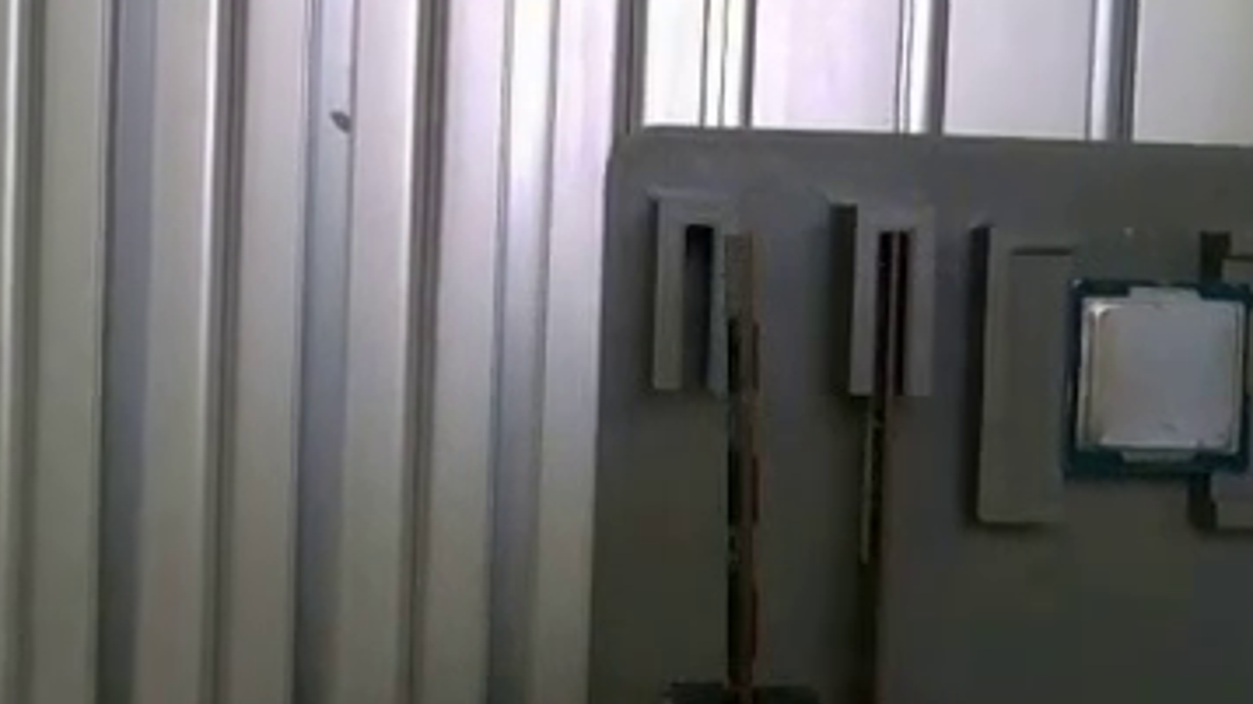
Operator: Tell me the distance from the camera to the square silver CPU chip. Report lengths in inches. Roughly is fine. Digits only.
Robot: 10
